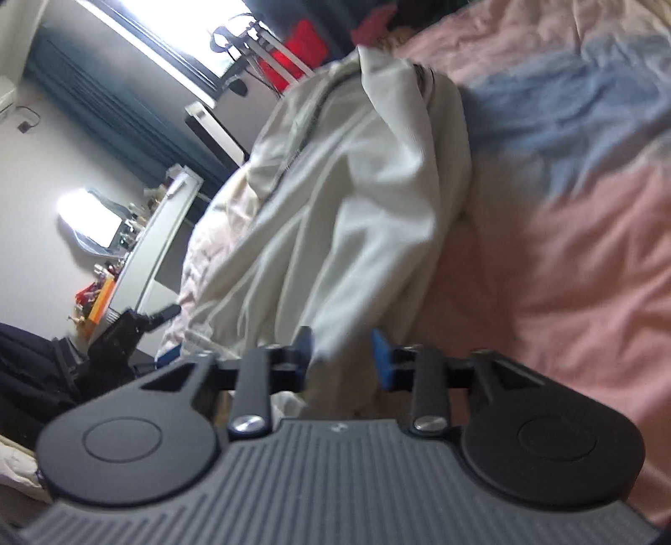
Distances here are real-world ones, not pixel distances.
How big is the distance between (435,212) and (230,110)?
5.996 ft

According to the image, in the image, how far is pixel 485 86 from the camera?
33.2 cm

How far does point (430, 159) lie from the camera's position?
243mm

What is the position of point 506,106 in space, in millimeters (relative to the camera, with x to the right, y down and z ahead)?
(189, -179, 293)

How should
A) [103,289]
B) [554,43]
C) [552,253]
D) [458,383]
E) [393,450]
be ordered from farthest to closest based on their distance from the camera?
1. [103,289]
2. [554,43]
3. [552,253]
4. [458,383]
5. [393,450]

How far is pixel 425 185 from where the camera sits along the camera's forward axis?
9.36 inches

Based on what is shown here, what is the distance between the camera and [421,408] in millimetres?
62

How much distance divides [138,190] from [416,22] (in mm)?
1943

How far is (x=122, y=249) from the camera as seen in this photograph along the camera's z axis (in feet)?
4.73

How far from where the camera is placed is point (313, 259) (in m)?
0.31

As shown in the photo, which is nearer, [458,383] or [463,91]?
[458,383]

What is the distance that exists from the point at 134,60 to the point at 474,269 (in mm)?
2147

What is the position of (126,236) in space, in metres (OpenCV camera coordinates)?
(-1.227, -0.137, 1.463)

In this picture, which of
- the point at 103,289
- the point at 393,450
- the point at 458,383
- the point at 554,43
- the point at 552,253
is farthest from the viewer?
the point at 103,289

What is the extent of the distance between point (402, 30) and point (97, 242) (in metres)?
1.89

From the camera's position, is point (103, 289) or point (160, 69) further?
point (160, 69)

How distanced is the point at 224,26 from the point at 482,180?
118.3cm

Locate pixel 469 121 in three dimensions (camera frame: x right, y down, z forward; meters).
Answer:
(0.147, -0.162, 0.316)

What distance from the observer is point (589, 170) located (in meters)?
0.19

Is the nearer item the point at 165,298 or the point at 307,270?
the point at 307,270

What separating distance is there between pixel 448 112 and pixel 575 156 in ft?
0.44

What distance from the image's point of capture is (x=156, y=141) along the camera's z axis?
164.4 centimetres

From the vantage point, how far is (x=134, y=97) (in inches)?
55.94
